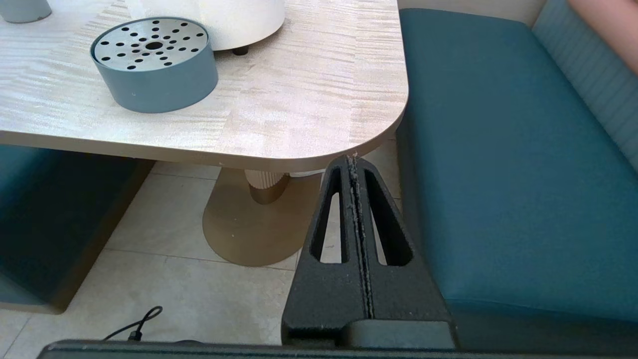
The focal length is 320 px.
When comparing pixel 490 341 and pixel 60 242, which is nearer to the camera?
pixel 490 341

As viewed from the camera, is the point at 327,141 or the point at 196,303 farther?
the point at 196,303

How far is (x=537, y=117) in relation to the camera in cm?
78.2

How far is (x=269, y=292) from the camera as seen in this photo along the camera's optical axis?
0.980 metres

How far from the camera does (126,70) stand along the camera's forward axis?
31.1 cm

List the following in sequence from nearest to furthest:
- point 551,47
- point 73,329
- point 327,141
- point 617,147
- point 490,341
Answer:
point 327,141 < point 490,341 < point 617,147 < point 73,329 < point 551,47

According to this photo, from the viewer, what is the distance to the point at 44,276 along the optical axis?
0.775 meters

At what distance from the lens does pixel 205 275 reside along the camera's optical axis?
1.013 meters

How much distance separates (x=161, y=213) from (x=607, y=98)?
1414 mm

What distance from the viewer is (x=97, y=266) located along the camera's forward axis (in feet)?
3.369

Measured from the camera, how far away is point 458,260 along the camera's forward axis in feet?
1.786

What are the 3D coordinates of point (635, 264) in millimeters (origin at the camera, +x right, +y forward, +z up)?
(545, 545, -145)

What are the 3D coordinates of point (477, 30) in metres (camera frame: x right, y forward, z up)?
(0.528, 1.060, 0.502)

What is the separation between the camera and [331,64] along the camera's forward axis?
40.2 centimetres

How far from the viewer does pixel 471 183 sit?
64.8cm

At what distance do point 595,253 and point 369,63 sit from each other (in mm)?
531

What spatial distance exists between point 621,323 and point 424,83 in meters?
0.647

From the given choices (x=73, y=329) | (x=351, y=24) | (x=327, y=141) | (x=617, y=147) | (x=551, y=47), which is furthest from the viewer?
(x=551, y=47)

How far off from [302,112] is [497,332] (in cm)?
55.3

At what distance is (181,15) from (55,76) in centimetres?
17.5

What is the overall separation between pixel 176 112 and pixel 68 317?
94.2cm

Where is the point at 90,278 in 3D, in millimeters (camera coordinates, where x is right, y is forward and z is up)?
(-721, 1000, -311)

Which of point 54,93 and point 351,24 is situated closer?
point 54,93
